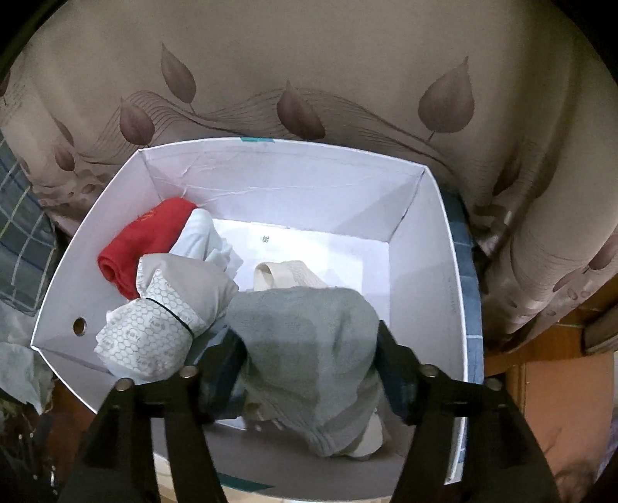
Between pixel (215, 291) and pixel (477, 360), the more distant from the lens is pixel (477, 360).
Of pixel (481, 177) and pixel (188, 302), the one farther from the camera is pixel (481, 177).
Looking through the camera, pixel (219, 72) is about 17.7 centimetres away.
The picture puts pixel (202, 127) at a depth of 26.7 centimetres.
From the lens, pixel (285, 125) is about 24.6 centimetres away.
